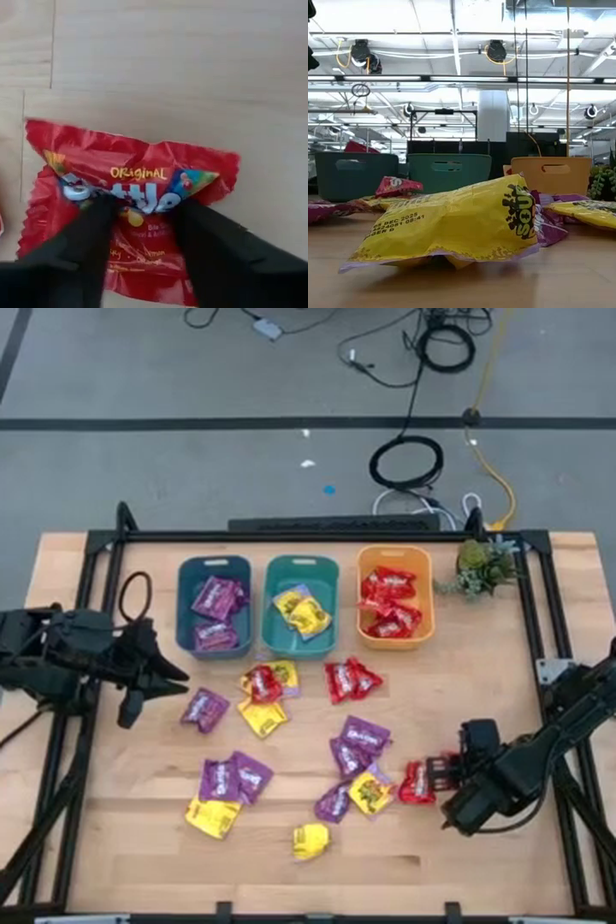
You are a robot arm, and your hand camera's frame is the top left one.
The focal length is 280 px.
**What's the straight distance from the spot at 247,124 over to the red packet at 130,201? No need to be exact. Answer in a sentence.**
The estimated distance from the red packet at 130,201 to the spot at 247,124 is 5 centimetres.

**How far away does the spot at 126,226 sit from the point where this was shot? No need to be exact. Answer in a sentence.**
Seen from the camera, the spot at 126,226 lies at a depth of 10 centimetres.

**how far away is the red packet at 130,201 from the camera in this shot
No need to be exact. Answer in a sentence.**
The distance between the lens and the red packet at 130,201 is 9 centimetres.

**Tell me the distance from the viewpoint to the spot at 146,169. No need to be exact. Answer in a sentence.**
From where the picture was taken, the spot at 146,169 is about 9 centimetres away.

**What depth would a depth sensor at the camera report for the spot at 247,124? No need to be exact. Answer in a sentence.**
The distance from the camera to the spot at 247,124 comes out to 11 centimetres.

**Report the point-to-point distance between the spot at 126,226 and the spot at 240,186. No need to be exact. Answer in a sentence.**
The distance of the spot at 126,226 from the spot at 240,186 is about 5 centimetres.

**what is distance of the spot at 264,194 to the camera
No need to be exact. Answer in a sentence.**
The camera sees the spot at 264,194 at a depth of 11 centimetres.

